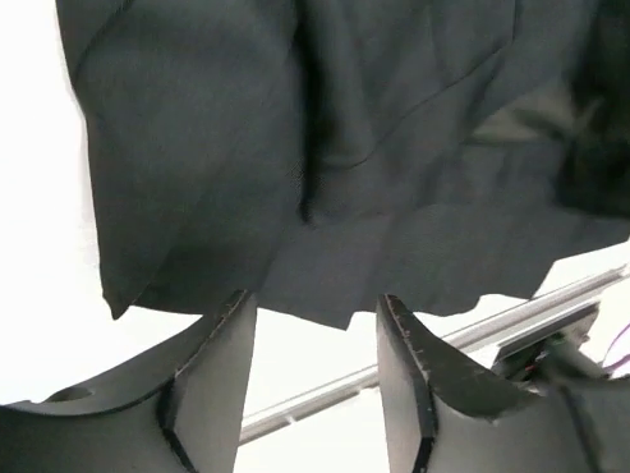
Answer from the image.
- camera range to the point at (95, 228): 18 centimetres
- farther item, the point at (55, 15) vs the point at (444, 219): the point at (444, 219)
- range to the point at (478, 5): 22 centimetres
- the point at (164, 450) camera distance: 8 centimetres
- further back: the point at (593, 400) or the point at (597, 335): the point at (597, 335)
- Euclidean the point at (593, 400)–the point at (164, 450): 7 centimetres
